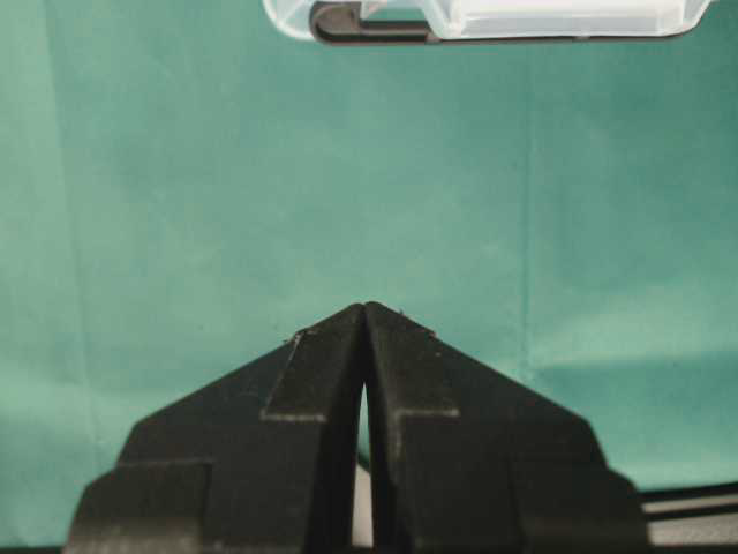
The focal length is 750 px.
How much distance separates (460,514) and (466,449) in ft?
0.035

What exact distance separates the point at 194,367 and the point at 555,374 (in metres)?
0.200

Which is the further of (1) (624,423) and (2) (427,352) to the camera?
(1) (624,423)

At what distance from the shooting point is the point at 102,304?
393mm

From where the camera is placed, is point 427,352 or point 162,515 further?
point 427,352

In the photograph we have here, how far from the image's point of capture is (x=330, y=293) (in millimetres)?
401

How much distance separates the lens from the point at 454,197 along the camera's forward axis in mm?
392

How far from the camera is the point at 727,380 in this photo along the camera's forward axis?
0.431 metres

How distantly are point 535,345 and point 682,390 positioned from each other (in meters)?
0.092

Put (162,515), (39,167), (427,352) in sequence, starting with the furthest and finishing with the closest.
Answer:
(39,167)
(427,352)
(162,515)

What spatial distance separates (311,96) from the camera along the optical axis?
37.4 centimetres

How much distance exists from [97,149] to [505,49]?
0.688 feet

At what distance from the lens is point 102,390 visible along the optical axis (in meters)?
0.405

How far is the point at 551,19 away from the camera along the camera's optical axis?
222 millimetres

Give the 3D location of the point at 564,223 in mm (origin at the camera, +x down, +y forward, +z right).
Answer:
(-35, 400, 107)

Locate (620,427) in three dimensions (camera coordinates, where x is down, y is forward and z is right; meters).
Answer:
(0.081, 0.433, 0.148)

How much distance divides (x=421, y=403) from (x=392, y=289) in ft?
1.027

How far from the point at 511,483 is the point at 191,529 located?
0.031m

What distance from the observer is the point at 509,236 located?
400mm

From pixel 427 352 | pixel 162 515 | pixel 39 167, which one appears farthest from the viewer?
pixel 39 167

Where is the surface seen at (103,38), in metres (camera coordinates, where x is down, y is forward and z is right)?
(-0.120, 0.359, -0.125)

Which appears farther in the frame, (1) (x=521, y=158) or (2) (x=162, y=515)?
(1) (x=521, y=158)

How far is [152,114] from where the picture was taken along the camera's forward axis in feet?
1.215
